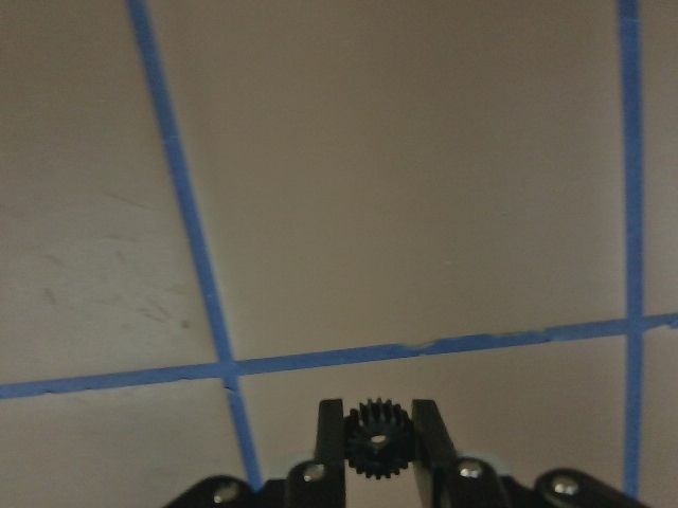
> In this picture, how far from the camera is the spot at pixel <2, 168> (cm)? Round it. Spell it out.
twenty-seven centimetres
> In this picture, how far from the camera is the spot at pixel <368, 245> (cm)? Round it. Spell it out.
twenty-eight centimetres
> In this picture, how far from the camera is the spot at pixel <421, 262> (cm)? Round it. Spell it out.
twenty-eight centimetres
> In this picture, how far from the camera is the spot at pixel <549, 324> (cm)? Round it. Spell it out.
twenty-nine centimetres
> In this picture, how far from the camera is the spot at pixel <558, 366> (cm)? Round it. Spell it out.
twenty-nine centimetres
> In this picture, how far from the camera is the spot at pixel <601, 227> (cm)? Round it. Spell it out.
twenty-seven centimetres
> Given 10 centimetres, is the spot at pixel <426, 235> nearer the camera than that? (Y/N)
N
